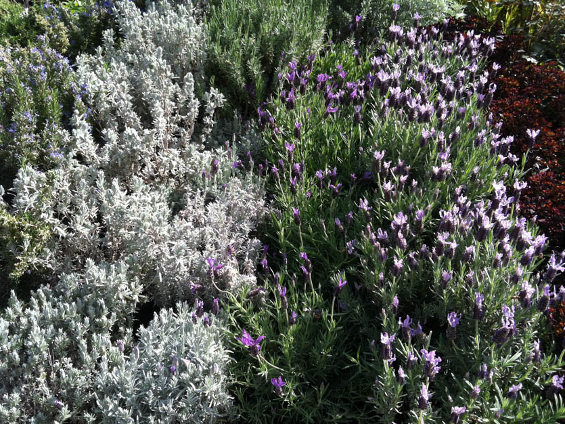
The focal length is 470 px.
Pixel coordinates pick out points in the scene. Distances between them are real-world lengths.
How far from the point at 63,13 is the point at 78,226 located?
254 centimetres

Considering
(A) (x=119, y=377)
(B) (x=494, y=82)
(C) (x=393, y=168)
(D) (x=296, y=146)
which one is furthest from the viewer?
(B) (x=494, y=82)

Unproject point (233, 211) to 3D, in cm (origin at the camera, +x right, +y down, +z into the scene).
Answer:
(-31, 0, 290)

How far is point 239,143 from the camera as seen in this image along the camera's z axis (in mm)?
3522

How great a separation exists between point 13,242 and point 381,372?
1.96 m

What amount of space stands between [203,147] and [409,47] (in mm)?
1728

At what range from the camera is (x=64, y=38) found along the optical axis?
3.76 m

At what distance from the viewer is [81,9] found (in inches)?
173

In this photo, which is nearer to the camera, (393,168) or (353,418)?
(353,418)

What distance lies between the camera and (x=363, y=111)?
10.7 ft

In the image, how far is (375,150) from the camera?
113 inches

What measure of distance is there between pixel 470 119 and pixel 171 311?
223 centimetres

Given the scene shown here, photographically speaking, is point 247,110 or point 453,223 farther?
point 247,110

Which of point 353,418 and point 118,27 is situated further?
point 118,27

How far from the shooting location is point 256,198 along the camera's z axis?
303 cm

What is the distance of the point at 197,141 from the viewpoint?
3534mm

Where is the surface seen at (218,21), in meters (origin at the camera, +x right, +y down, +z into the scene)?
(-0.53, -1.60, 3.93)

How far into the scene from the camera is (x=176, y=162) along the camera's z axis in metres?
3.10

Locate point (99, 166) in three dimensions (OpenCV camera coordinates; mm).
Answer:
(-1177, -293, 3008)

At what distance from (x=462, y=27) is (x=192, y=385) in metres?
3.94

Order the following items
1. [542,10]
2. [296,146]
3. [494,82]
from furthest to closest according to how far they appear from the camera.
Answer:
[542,10], [494,82], [296,146]

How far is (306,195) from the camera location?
2837 mm

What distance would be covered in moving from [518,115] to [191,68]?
2.48m
